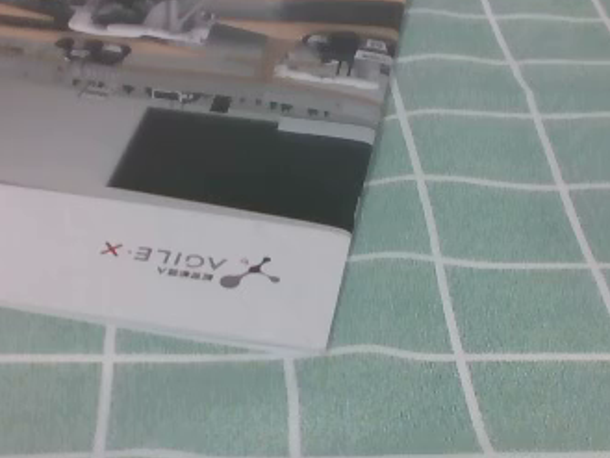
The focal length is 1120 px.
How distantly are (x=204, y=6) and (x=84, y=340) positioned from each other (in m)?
0.199

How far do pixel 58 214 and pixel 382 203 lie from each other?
0.103 meters

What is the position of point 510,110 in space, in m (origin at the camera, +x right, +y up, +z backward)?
(0.075, 0.043, -0.417)

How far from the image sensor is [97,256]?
33.2 cm

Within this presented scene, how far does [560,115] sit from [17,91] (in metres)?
0.195

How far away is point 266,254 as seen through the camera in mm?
337

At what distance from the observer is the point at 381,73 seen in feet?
1.402

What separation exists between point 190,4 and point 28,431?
234 millimetres

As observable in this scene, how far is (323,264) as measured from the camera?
13.22 inches

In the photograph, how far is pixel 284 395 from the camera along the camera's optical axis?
0.292 meters

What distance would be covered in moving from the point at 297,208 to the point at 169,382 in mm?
86

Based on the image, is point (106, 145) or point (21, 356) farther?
point (106, 145)

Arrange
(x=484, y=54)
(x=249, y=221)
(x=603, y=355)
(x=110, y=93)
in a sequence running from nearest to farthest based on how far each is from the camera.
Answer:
(x=603, y=355)
(x=249, y=221)
(x=110, y=93)
(x=484, y=54)

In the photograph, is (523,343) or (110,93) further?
(110,93)

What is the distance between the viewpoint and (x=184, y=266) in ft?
1.085

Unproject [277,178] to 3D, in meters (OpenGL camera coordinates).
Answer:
(-0.009, 0.016, -0.368)

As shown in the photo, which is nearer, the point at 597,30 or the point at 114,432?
the point at 114,432

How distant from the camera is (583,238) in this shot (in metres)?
0.359

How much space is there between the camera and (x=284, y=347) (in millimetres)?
306

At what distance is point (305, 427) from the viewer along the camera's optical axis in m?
0.283

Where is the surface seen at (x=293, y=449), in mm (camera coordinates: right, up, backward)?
(-3, -55, -277)

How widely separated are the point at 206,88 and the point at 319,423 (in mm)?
166

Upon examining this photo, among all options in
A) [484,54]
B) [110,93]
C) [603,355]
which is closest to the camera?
[603,355]
